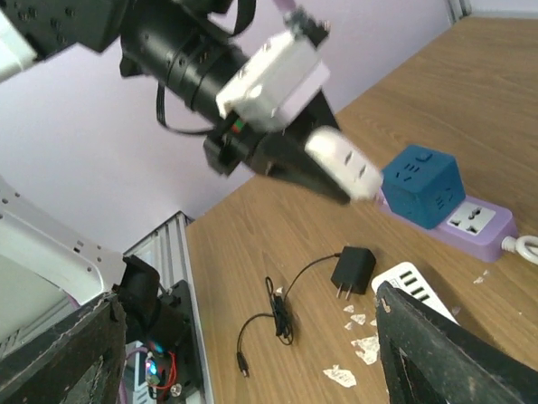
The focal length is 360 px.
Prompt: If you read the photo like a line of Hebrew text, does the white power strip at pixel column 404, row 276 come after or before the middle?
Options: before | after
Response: before

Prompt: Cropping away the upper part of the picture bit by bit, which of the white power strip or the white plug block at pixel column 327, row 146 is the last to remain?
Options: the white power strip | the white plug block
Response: the white power strip

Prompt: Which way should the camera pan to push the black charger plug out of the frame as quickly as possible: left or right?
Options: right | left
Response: left

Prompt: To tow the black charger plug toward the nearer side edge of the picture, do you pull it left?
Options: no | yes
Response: no

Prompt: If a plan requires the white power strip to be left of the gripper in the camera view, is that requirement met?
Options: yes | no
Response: no

